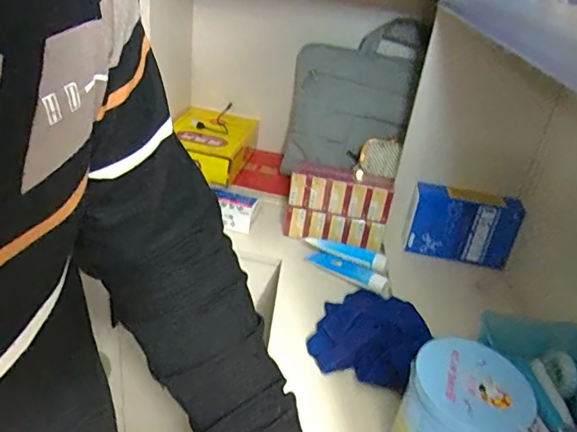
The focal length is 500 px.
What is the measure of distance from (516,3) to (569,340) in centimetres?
39.1

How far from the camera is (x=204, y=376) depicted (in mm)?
352

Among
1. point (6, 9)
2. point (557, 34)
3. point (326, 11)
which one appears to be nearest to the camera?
point (6, 9)

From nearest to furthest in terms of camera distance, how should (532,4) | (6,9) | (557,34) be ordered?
(6,9)
(557,34)
(532,4)

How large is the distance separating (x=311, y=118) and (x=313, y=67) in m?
0.090

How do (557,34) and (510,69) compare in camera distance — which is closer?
(557,34)

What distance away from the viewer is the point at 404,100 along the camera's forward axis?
34.93 inches

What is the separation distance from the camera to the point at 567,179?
0.671m

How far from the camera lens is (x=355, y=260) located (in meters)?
0.760

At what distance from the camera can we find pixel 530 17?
39.3 centimetres

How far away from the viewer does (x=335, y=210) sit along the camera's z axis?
31.86 inches

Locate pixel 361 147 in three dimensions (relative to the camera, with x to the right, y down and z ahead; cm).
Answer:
(12.9, -12.1, 87.3)

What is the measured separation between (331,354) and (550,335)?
27.2 cm

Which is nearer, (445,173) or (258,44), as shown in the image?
(445,173)

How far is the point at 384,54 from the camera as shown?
34.18 inches

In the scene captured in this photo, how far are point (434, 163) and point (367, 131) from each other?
0.157 meters

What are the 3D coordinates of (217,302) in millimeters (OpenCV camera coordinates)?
(-52, 63, 364)

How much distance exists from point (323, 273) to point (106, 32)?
0.566 m

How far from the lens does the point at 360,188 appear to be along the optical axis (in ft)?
2.576

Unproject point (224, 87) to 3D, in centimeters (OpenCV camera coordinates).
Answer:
(-12.6, -25.4, 98.0)

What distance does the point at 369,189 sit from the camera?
0.780 metres

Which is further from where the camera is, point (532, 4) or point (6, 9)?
point (532, 4)

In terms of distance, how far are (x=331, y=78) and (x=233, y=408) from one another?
682mm
